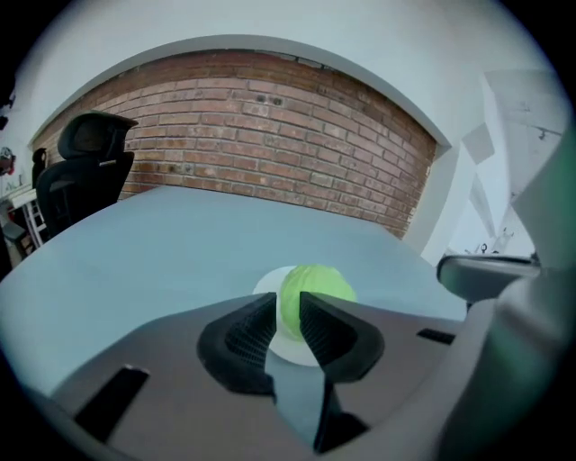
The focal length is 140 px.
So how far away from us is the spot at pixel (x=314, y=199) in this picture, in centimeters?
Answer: 64.3cm.
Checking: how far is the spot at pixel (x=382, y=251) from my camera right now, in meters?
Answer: 0.388m.
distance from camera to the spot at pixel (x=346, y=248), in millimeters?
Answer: 360mm.
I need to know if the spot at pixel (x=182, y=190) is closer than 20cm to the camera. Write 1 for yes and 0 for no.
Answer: 0
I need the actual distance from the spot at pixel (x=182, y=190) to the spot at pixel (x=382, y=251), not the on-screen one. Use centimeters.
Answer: 81.9cm.
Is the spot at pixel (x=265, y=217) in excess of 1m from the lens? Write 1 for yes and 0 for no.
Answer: 0
